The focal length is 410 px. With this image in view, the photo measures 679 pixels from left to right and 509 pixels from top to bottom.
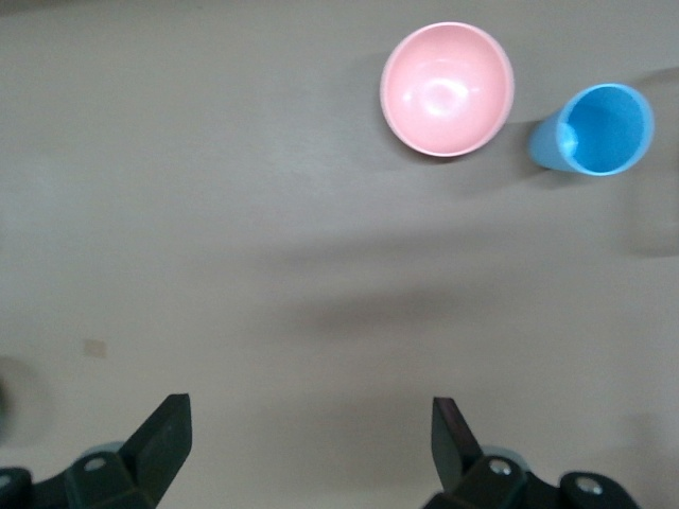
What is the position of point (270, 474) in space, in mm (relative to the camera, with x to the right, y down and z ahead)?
(-100, 302, 563)

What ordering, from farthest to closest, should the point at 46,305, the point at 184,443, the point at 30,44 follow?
1. the point at 46,305
2. the point at 30,44
3. the point at 184,443

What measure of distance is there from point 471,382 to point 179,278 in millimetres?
400

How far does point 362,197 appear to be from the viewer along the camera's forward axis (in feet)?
1.644

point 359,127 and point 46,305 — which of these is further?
point 46,305

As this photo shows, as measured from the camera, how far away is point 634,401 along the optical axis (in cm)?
52.6

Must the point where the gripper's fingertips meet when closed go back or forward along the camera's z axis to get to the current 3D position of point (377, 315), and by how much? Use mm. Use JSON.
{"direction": "forward", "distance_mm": 359}

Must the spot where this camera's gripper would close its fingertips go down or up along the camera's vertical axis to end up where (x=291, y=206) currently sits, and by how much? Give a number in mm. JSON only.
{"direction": "up", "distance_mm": 121}

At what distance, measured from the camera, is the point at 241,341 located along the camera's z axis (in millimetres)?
535

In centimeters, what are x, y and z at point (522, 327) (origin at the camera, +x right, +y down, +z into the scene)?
(22.8, 9.0, 51.7)

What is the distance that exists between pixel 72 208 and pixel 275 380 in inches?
13.39

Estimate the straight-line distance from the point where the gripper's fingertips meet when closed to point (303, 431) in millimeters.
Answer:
427

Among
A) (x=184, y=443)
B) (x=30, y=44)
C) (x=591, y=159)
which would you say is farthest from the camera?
(x=30, y=44)

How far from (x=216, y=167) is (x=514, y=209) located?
1.200 feet

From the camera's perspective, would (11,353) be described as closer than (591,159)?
No

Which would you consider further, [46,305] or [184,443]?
[46,305]

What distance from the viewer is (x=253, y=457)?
0.560 meters

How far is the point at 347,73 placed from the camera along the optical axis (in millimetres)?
480

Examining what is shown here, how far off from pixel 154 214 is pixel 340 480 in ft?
1.418

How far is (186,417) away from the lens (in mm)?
148

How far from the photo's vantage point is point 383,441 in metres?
0.549

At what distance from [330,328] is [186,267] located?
20.0 centimetres

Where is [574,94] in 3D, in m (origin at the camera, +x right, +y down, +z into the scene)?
(0.270, -0.188, 0.473)

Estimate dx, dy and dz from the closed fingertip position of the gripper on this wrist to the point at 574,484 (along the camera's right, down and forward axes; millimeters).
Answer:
(66, -6, -68)

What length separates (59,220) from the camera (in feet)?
1.708

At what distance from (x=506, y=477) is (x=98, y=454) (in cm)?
10.5

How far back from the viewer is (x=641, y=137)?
37.8 centimetres
